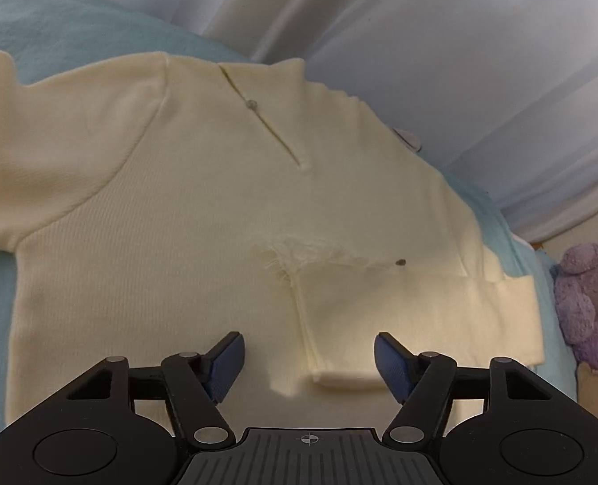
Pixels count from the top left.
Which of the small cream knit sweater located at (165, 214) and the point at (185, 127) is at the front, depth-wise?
The small cream knit sweater located at (165, 214), I think.

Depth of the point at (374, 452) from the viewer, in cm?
Roughly 5 cm from the viewpoint.

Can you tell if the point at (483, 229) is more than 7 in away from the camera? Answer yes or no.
Yes.

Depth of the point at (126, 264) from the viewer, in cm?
Around 15 cm.

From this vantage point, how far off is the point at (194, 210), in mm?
Estimated at 188 mm.

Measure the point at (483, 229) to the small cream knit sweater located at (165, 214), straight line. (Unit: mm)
Somewhere around 406 mm.

